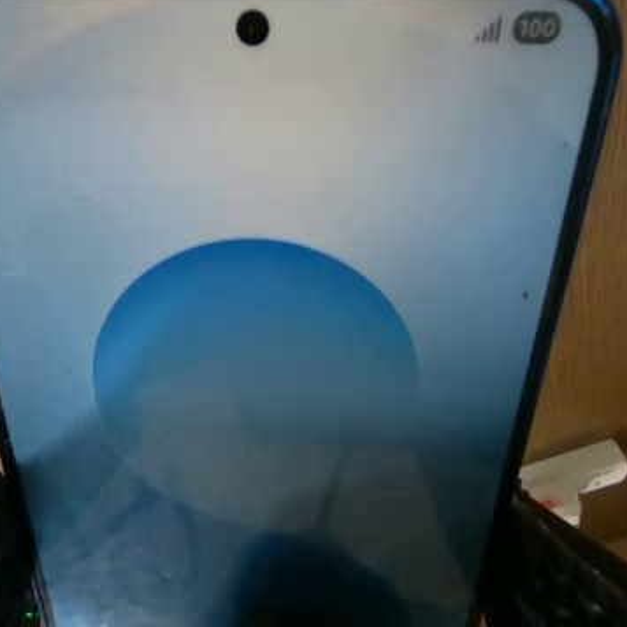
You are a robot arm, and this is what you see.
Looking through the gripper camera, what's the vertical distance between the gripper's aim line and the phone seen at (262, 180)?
up: 56 millimetres

